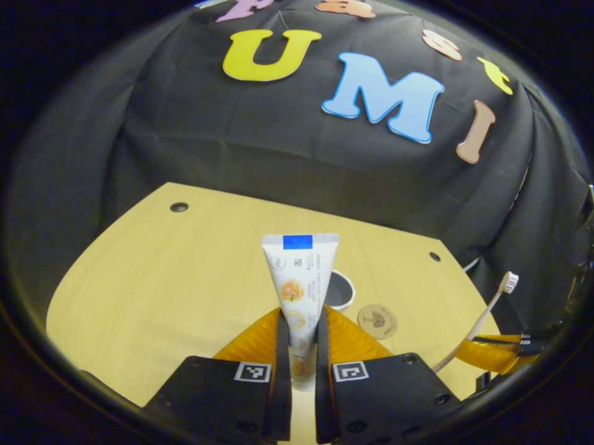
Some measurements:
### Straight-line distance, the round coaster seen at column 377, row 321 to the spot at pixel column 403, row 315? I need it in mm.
83 millimeters.

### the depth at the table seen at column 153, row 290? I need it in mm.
296 millimeters.

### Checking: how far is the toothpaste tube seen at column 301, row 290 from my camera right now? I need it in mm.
100 millimeters.

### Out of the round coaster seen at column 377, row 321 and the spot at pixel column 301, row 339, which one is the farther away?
The round coaster seen at column 377, row 321.

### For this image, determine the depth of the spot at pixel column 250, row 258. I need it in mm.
460 millimeters.

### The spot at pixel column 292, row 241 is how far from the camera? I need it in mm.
95 millimeters.

